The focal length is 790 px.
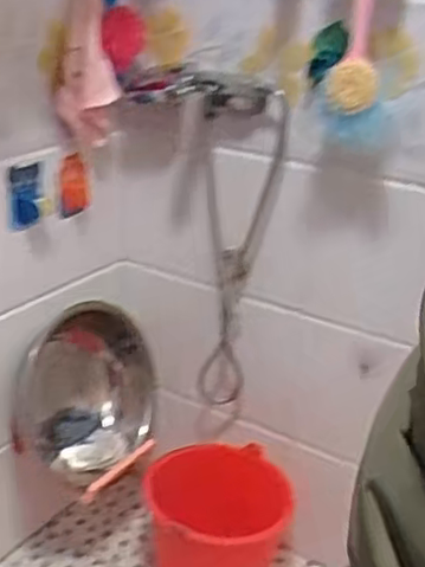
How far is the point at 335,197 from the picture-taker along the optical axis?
1.567m

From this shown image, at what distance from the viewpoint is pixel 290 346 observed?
65.63 inches

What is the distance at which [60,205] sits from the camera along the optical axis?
1599 millimetres

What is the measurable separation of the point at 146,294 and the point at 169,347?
5.20 inches

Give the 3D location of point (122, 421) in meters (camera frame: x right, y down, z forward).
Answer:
(-0.198, 0.306, 1.720)

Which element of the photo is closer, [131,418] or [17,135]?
[17,135]

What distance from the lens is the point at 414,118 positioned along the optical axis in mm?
1440

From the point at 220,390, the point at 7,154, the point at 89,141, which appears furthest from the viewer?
the point at 220,390

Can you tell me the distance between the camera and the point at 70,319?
165.6cm

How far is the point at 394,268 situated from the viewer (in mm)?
1566

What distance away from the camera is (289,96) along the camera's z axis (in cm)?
154.9

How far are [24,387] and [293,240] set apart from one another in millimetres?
639

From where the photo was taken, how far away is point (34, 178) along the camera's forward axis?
4.999 ft

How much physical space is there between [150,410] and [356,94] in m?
0.827

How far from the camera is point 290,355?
1677 millimetres

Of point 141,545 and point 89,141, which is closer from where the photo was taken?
point 89,141

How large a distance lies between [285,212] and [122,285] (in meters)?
0.400

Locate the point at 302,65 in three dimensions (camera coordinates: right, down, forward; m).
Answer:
(0.169, -0.411, 1.523)

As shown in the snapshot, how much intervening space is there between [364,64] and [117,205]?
2.042 ft

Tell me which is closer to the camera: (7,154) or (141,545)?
(7,154)

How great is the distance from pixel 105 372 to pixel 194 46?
0.726 meters

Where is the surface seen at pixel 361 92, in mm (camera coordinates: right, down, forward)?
(241, -309, 1314)

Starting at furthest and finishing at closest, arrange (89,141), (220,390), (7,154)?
(220,390)
(89,141)
(7,154)
